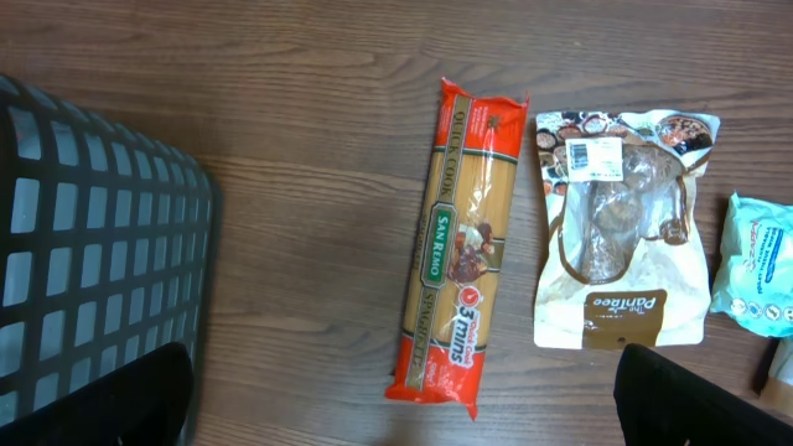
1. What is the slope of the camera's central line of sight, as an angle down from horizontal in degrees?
84°
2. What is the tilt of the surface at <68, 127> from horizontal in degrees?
84°
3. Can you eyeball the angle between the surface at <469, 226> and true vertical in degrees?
85°
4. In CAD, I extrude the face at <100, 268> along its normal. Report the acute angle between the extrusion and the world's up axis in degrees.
84°
